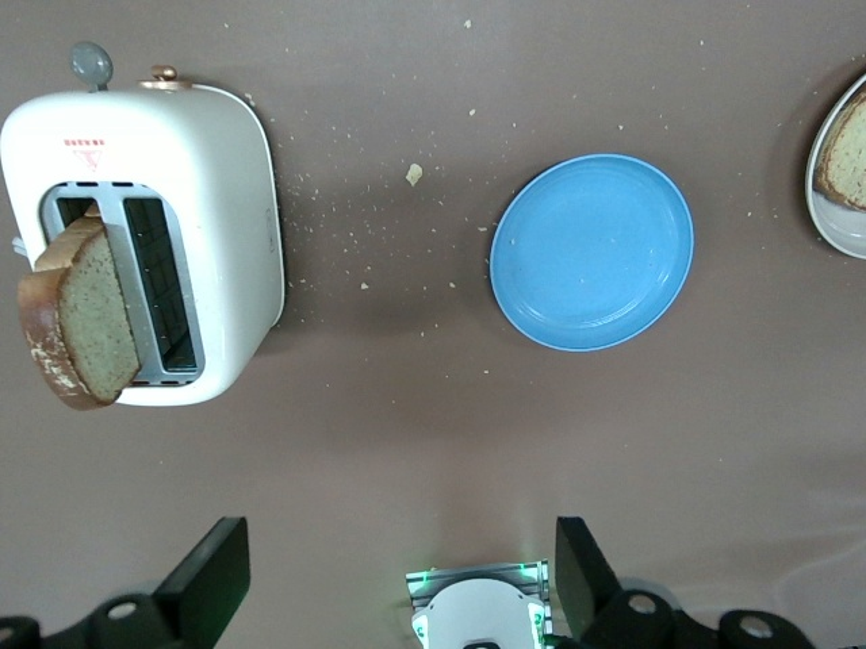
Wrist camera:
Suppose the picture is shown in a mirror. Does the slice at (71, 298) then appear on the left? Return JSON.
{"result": "no"}
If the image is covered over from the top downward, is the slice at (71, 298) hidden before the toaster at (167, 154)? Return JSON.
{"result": "no"}
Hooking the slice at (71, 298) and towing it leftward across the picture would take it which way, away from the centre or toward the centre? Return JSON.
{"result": "away from the centre"}
